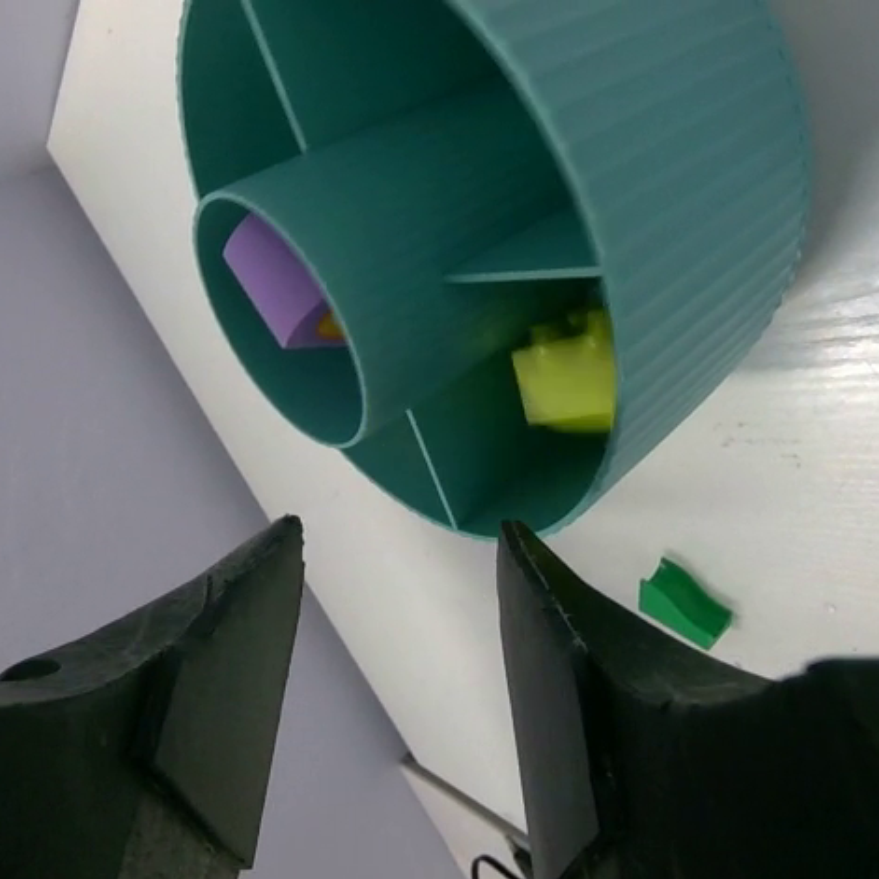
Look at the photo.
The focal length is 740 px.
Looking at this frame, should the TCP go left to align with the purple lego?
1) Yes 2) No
1
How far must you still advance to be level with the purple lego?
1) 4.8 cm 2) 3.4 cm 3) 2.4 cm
2
